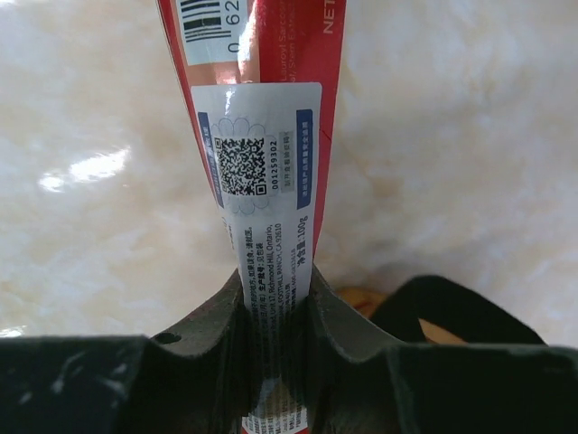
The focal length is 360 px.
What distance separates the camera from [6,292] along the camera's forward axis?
0.18 metres

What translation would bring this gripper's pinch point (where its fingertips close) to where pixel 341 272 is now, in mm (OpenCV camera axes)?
(39, 15, 88)

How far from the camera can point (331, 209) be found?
0.679 ft

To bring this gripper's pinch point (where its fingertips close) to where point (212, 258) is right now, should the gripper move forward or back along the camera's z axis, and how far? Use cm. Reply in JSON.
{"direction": "forward", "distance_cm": 5.4}

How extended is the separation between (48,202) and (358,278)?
0.19 m

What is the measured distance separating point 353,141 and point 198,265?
0.363 ft

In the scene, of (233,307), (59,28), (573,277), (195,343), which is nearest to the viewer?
(195,343)

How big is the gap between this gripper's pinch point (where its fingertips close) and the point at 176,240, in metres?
0.07

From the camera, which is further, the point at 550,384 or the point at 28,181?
the point at 28,181

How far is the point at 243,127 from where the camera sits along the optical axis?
0.233ft

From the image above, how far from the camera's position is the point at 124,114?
0.498ft

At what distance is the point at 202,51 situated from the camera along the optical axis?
6.8cm

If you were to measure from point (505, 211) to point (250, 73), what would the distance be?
0.794 feet

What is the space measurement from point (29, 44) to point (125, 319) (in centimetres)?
14.8

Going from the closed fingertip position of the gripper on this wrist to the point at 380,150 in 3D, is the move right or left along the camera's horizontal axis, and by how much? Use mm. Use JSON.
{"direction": "right", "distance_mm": 54}

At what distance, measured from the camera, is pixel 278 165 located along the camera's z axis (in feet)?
0.25

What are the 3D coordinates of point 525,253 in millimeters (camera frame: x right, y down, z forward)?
(189, 27, 280)

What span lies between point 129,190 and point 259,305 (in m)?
0.11

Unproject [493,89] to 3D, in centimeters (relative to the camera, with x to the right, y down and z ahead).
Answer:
(11.3, -7.2, 19.3)

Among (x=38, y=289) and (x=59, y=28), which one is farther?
(x=38, y=289)

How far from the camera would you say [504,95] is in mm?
197

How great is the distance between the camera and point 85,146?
0.15m

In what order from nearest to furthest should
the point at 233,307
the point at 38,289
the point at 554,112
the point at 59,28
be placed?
the point at 233,307
the point at 59,28
the point at 38,289
the point at 554,112

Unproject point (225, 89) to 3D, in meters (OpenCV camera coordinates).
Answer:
(-0.012, -0.025, 0.069)

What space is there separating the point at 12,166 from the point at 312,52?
0.15m

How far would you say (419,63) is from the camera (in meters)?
0.17

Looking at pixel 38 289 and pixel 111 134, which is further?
pixel 38 289
